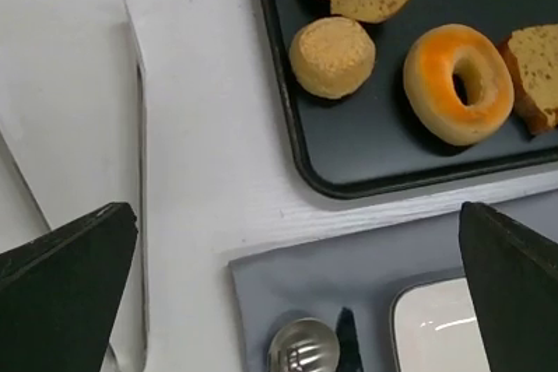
If this photo were flipped horizontally, which side would the round tan bun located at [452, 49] be on, right or left?
Left
To spot the round tan bun near the end of an edge-to-edge sweep of the photo, should the sweep begin at the left or right edge?
Left
